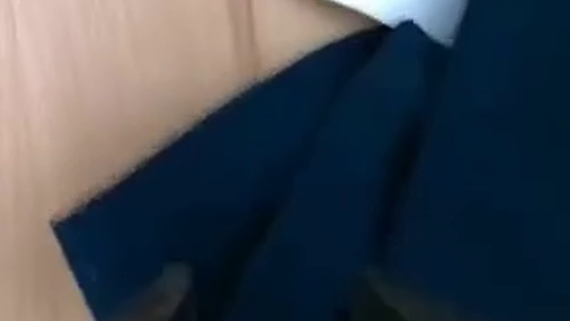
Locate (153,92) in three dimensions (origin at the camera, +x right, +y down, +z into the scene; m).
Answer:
(-0.030, -0.015, 0.141)

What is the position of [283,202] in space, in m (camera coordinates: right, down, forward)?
(-0.001, 0.010, 0.144)

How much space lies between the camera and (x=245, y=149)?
0.142 meters

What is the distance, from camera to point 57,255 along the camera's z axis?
5.33 inches

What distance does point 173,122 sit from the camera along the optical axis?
14.3cm

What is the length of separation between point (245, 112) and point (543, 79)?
0.068m

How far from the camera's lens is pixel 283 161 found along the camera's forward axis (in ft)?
0.474

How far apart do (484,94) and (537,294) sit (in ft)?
0.154

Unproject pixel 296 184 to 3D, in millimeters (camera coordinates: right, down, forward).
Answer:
(2, 6, 144)

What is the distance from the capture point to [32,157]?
133 millimetres

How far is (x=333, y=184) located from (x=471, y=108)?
36 mm

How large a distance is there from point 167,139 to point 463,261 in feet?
0.237

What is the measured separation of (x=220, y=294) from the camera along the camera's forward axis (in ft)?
0.457

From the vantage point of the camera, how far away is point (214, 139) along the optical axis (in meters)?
0.141

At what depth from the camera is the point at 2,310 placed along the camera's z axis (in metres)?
0.132

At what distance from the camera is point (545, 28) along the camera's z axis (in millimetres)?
153

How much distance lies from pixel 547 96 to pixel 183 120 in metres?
0.083
